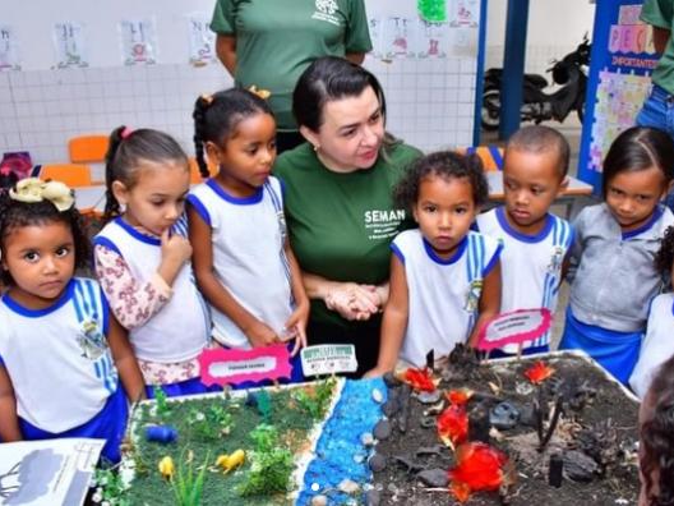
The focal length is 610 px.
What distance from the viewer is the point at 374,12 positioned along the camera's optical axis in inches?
186

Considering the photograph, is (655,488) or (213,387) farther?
(213,387)

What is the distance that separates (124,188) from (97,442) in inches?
27.6

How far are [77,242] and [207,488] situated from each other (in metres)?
0.87

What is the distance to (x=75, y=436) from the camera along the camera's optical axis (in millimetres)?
1716

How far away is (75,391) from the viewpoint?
1682 mm

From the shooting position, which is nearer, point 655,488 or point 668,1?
point 655,488

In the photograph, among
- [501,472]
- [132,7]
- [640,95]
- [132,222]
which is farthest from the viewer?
[132,7]

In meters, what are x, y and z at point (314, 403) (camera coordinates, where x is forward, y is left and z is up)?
(1.45, 0.05, -0.36)

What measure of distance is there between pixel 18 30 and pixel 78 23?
444 mm

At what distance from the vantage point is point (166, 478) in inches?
49.3

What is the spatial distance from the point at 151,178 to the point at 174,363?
1.81ft

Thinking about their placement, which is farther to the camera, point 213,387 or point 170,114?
point 170,114

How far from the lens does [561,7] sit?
10.1m

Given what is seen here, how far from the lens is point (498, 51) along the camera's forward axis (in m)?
10.4

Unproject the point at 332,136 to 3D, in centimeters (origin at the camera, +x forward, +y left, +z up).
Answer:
(189, 1, 36)

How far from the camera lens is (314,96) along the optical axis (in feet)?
6.20

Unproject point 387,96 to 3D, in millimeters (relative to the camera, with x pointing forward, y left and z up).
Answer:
(4994, -412, 1278)

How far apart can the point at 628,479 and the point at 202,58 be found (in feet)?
14.4

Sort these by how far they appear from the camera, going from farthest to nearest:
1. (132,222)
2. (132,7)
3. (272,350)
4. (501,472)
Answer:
(132,7)
(132,222)
(272,350)
(501,472)

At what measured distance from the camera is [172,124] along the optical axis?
4.99 m

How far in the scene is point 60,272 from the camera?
1610 mm

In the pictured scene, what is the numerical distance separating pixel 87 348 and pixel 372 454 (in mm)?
868
